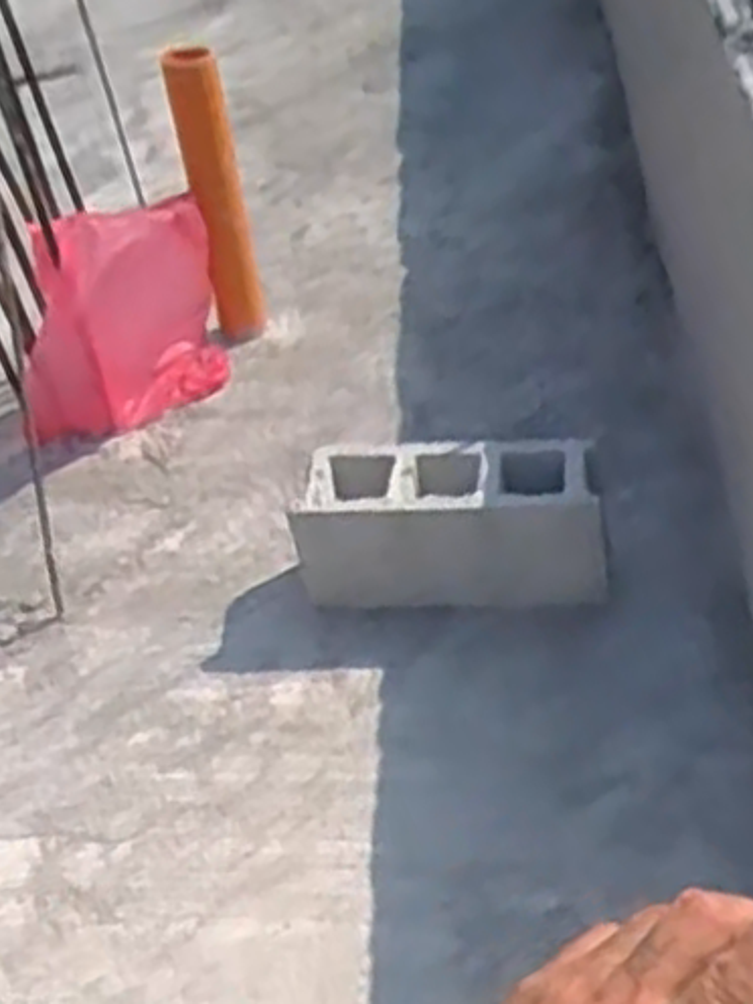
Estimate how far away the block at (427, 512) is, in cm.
166.7
